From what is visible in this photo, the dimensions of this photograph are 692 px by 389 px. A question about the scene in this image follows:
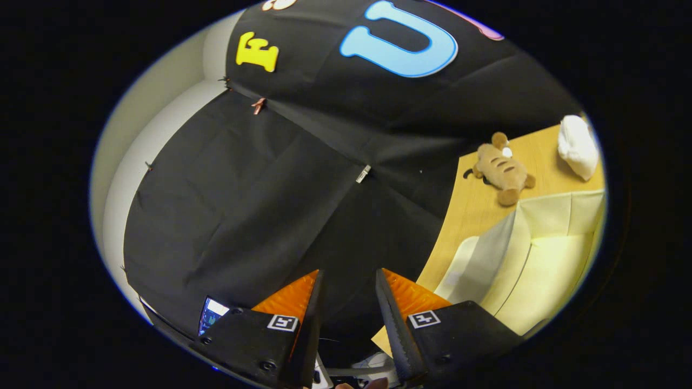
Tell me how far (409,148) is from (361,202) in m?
0.34

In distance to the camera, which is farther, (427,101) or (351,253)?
(351,253)

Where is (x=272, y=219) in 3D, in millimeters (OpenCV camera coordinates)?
(-329, 88, 696)

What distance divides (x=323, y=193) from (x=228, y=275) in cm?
63.5

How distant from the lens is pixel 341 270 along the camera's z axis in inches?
28.74

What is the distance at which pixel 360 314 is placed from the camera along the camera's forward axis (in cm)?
72.6

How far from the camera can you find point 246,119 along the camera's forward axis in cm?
73.6

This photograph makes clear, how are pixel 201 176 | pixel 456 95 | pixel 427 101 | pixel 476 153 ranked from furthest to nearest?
pixel 201 176 → pixel 476 153 → pixel 427 101 → pixel 456 95

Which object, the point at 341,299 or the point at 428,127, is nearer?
the point at 428,127

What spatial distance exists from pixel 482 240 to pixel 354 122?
0.69m

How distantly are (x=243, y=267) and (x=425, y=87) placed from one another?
1.04 metres

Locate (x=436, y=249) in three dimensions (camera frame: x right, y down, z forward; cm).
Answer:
(28.5, 18.3, 52.2)

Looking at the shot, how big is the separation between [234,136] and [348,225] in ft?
2.54

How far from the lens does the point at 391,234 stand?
2.577ft

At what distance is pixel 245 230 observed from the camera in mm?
659

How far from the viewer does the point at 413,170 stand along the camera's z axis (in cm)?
76.1

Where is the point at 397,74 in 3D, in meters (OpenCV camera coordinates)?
(0.144, -0.450, 0.397)

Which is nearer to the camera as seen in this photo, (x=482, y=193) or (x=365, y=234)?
(x=482, y=193)

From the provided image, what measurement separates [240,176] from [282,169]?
20.8cm

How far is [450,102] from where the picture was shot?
410 mm

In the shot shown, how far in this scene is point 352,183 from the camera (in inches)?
31.15

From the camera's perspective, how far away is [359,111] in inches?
24.73

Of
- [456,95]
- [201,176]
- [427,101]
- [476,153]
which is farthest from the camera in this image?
[201,176]
